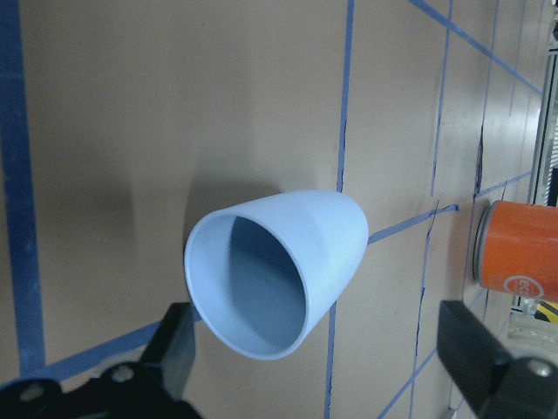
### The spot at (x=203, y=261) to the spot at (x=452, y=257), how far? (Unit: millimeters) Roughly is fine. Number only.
542

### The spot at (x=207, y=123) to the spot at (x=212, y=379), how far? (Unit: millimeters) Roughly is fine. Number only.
148

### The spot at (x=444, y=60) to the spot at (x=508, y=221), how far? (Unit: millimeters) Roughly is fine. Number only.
381

